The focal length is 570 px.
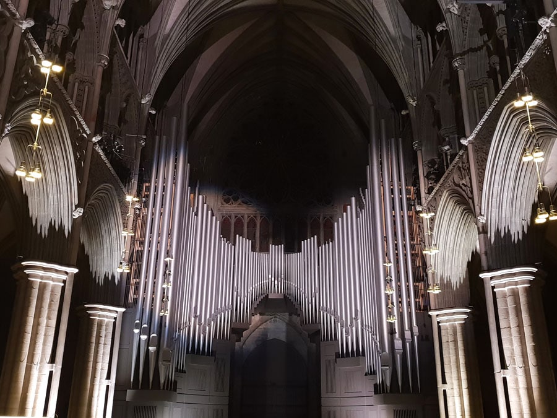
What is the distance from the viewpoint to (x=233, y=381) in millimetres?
20608

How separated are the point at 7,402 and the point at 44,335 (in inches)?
54.7

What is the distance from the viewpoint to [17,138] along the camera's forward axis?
11.1 metres

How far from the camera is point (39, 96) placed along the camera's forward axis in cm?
999

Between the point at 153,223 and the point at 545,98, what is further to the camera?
the point at 153,223

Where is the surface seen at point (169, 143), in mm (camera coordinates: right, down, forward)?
(-3500, -2112, 18228)

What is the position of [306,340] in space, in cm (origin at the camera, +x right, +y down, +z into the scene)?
(103, 492, 2118)

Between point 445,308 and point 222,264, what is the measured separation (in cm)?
796

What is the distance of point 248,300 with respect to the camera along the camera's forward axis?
20224 mm

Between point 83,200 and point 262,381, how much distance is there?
1200cm

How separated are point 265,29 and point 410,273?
1161cm

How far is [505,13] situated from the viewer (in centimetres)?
1111

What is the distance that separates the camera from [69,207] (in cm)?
1205

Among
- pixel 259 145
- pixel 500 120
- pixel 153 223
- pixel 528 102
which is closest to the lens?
pixel 528 102

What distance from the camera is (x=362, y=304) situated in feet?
58.3

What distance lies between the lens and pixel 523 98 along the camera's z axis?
7.93m

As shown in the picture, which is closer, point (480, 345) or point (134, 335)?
point (134, 335)

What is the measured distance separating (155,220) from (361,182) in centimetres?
1051

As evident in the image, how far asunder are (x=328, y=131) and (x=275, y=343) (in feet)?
31.9

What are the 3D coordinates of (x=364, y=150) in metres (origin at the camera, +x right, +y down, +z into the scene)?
(3.66, -2.47, 24.14)

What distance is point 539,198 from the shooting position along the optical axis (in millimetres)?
12132

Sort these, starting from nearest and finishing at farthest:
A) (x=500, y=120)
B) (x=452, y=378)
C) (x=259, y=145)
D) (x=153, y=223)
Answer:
(x=500, y=120)
(x=452, y=378)
(x=153, y=223)
(x=259, y=145)

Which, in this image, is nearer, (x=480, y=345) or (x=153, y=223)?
(x=153, y=223)
